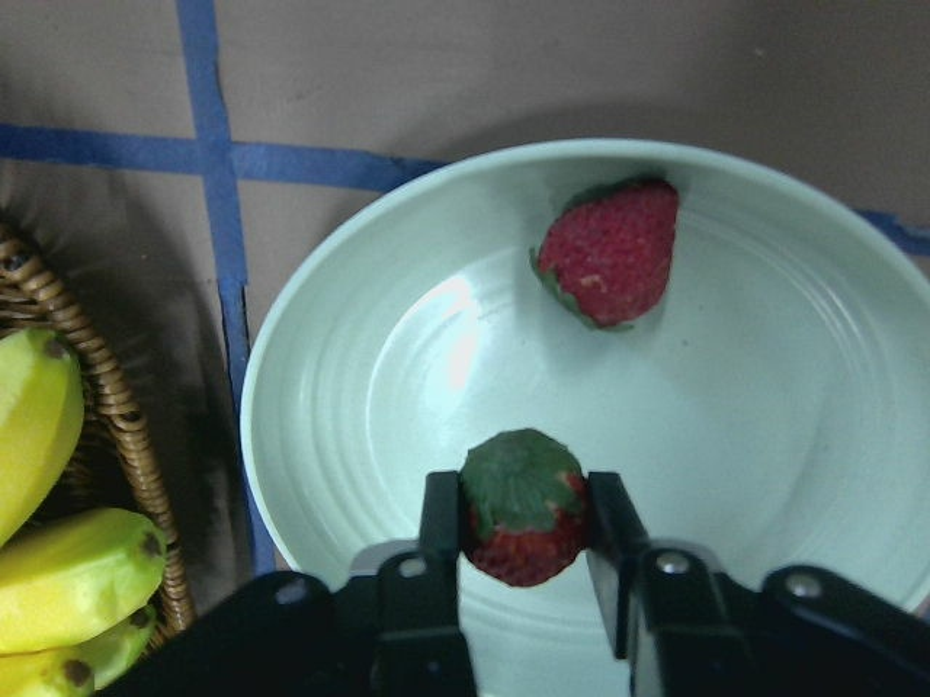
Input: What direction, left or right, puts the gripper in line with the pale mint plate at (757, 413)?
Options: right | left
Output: right
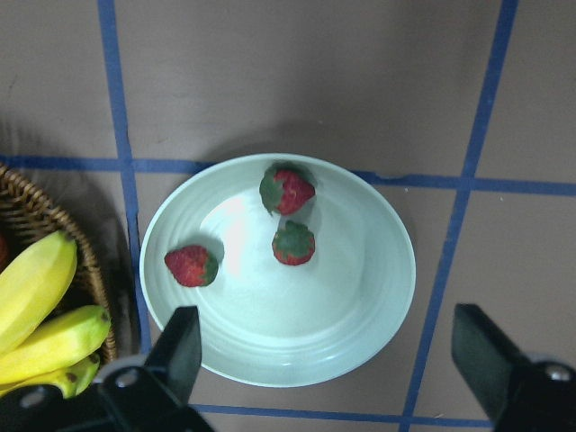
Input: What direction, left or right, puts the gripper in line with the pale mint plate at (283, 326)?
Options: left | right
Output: left
